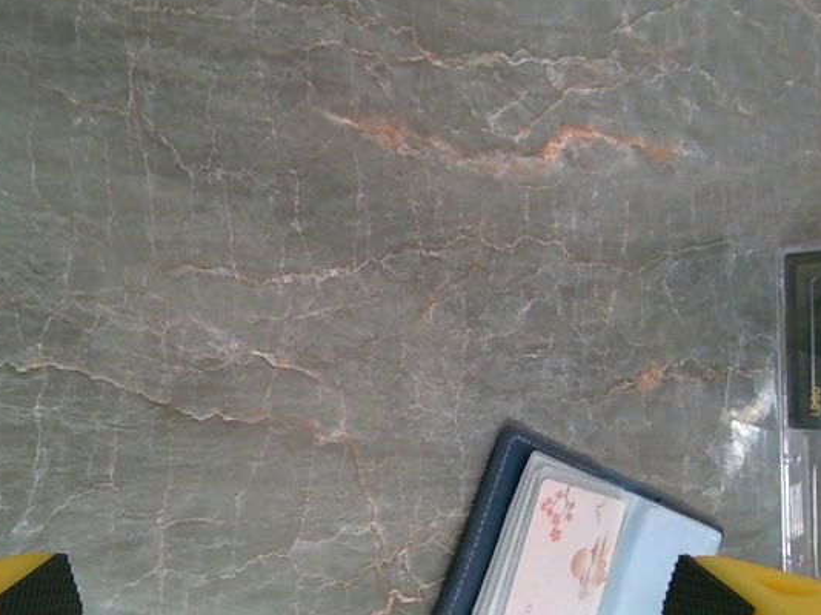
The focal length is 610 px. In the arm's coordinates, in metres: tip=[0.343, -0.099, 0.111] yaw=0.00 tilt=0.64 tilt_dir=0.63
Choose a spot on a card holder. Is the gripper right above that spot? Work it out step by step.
Card holder: at (463, 597)
Going straight down, the gripper lands at: (201, 452)
Error right in the image ≈ 0.094 m
Error up in the image ≈ -0.067 m
Image right, in the arm's axes = (cos(yaw), sin(yaw)) = (cos(0.00), sin(0.00)) = (1.000, 0.000)
Image up, in the arm's axes = (-sin(yaw), cos(yaw)) = (0.000, 1.000)
Move = error right × image right + error up × image up = 0.094 × (1.000, 0.000) + (-0.067) × (0.000, 1.000) = (0.094, -0.067) m
Goal = tip + move = (0.343, -0.099) + (0.094, -0.067) = (0.437, -0.166) m
Distance to move = √(0.094² + (-0.067)²) = 0.115 m
Lined up (within 0.02 m)? 0.115 ≥ 0.02, so no
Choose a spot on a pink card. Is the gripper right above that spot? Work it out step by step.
Pink card: at (555, 606)
Going straight down, the gripper lands at: (201, 452)
Error right in the image ≈ 0.135 m
Error up in the image ≈ -0.079 m
Image right, in the arm's axes = (cos(yaw), sin(yaw)) = (cos(0.00), sin(0.00)) = (1.000, 0.000)
Image up, in the arm's axes = (-sin(yaw), cos(yaw)) = (0.000, 1.000)
Move = error right × image right + error up × image up = 0.135 × (1.000, 0.000) + (-0.079) × (0.000, 1.000) = (0.135, -0.079) m
Goal = tip + move = (0.343, -0.099) + (0.135, -0.079) = (0.478, -0.178) m
Distance to move = √(0.135² + (-0.079)²) = 0.156 m
Lined up (within 0.02 m)? 0.156 ≥ 0.02, so no
